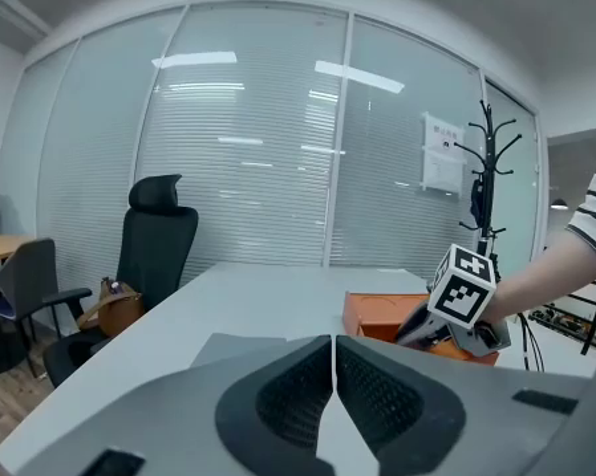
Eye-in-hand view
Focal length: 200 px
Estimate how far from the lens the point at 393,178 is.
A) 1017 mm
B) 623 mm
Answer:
A)
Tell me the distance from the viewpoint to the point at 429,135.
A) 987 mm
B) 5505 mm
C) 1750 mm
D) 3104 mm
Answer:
A)
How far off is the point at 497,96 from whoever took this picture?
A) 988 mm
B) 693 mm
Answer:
A)
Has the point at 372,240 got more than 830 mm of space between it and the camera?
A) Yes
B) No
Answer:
A)
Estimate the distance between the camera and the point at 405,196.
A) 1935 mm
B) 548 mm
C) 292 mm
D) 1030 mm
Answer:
D)
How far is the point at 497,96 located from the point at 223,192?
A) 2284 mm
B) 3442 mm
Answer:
A)
